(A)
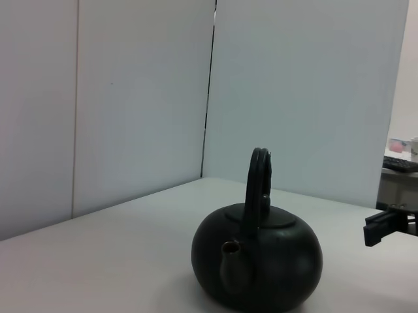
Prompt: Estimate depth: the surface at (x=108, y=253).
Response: 50.0 centimeters.

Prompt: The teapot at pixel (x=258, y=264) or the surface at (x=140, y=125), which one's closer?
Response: The teapot at pixel (x=258, y=264).

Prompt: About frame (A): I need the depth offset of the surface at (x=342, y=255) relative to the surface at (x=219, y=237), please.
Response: 17.4 centimeters.

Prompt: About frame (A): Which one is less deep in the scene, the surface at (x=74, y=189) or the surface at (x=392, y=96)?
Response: The surface at (x=74, y=189).

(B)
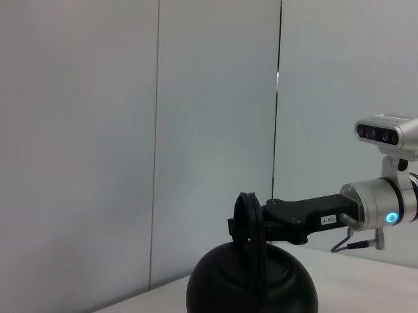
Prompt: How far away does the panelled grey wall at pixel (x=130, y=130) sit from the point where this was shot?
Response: 59.2 centimeters.

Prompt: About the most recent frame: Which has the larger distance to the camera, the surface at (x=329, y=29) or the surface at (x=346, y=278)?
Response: The surface at (x=329, y=29).

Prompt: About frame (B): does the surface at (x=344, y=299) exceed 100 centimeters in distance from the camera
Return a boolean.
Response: False

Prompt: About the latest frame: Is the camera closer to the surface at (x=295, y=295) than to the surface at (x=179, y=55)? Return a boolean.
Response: True

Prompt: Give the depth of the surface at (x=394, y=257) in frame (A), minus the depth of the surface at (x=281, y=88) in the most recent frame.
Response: -39.8 centimeters.

